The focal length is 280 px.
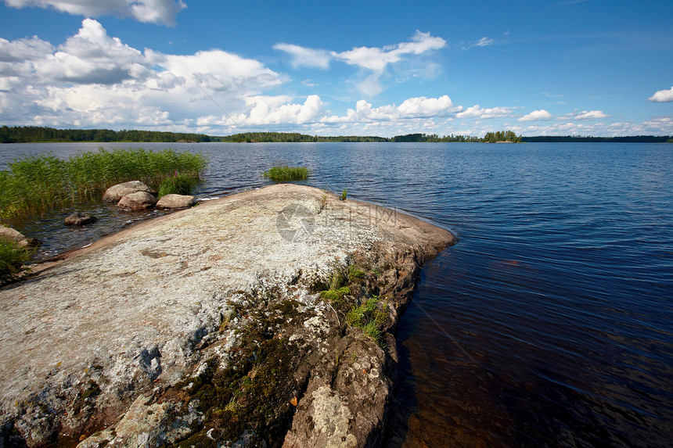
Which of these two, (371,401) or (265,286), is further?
(265,286)

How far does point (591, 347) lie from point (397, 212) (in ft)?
40.3

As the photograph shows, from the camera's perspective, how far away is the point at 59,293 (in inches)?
259

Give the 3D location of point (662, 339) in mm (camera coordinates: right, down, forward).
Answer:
(9143, 3249, 7906)

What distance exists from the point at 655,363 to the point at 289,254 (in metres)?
9.94

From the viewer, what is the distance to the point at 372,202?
80.6 feet

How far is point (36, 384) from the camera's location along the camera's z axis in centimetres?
416

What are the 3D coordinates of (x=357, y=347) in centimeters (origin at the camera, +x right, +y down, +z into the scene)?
(43, 258, 589)

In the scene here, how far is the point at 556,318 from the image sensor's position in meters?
8.79

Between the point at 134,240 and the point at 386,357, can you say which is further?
the point at 134,240

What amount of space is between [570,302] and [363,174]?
114 ft

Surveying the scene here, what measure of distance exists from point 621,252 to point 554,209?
28.8ft

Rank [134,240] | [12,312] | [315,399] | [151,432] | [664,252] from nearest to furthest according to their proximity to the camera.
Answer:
[151,432], [315,399], [12,312], [134,240], [664,252]

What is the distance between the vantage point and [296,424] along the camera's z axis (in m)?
4.51

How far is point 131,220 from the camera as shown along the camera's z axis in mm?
18016

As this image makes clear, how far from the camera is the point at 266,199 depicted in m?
16.0

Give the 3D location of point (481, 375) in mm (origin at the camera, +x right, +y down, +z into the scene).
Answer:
(3420, 3577, 6641)

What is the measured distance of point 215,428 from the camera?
4.05 metres

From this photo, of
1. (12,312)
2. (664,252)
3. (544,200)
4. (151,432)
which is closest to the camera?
(151,432)

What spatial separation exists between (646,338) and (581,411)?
4.29 m

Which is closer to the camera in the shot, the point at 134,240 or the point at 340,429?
the point at 340,429

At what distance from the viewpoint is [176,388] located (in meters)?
4.45

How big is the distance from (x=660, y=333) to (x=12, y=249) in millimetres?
18949
